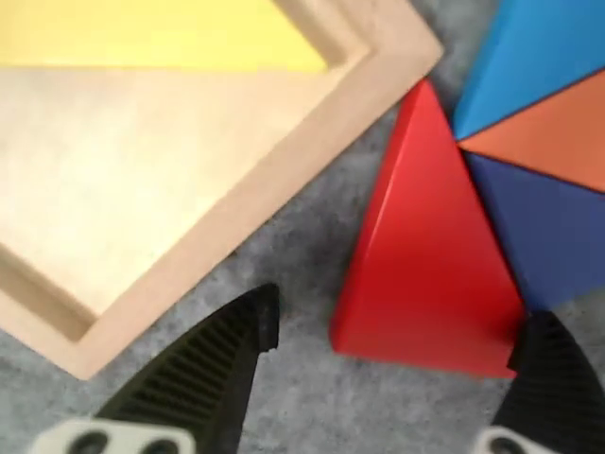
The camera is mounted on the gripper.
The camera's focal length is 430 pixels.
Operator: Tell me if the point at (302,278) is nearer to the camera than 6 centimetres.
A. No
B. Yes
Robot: A.
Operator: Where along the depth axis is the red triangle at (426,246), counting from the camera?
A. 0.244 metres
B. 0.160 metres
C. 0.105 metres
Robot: C.
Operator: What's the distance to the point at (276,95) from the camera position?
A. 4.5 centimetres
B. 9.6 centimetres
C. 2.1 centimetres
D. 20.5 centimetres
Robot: B.
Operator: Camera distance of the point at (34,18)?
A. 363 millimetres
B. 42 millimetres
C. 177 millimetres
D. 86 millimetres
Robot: D.
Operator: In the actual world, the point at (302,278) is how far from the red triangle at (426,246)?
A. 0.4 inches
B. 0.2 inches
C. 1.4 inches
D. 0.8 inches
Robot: C.
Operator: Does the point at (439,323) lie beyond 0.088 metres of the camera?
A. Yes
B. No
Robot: A.
